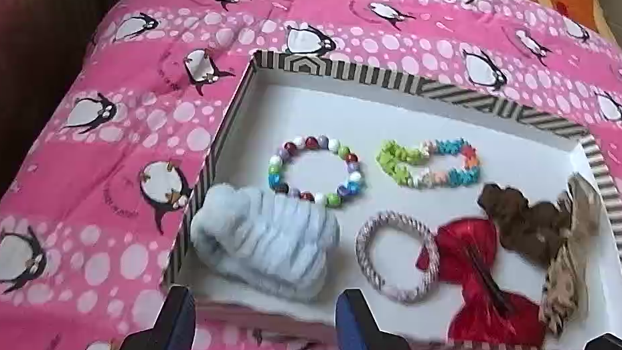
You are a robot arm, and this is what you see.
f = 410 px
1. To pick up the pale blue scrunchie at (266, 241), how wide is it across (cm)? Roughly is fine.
8
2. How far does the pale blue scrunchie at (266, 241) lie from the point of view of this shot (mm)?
225
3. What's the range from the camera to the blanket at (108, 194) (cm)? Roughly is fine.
28
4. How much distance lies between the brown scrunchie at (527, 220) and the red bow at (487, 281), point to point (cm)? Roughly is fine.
7
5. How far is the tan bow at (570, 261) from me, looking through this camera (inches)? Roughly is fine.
9
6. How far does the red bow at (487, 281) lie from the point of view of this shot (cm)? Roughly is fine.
23
